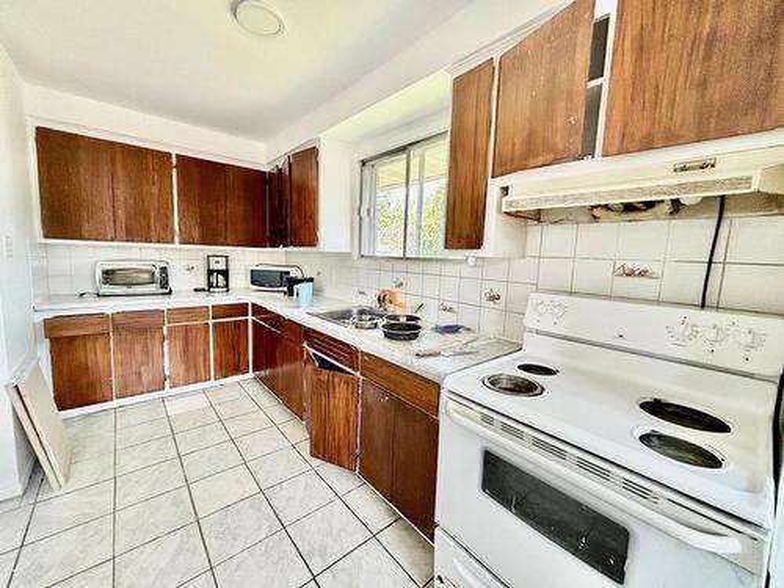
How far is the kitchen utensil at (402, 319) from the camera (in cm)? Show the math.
Endpoints: (384, 318), (420, 319)
Physical span ≈ 24.0 cm
Span in the image = √((420 - 384)² + (319 - 318)²) = 36 px
Focal length ≈ 320 px
Distance from the camera = focal length · physical span / span in the image = 320 · 24.0 / 36 = 213.3 cm
